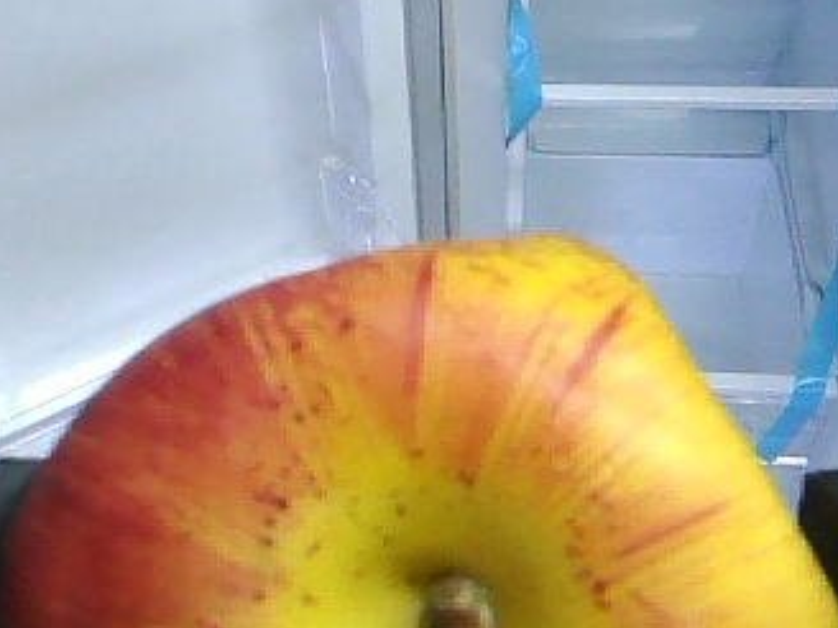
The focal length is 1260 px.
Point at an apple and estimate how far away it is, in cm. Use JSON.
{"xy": [415, 585], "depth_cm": 9.9}
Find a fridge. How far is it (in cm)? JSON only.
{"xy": [72, 6], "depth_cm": 58.4}
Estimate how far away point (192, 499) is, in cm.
9.5
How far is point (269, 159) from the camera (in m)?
0.71
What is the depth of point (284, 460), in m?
0.10
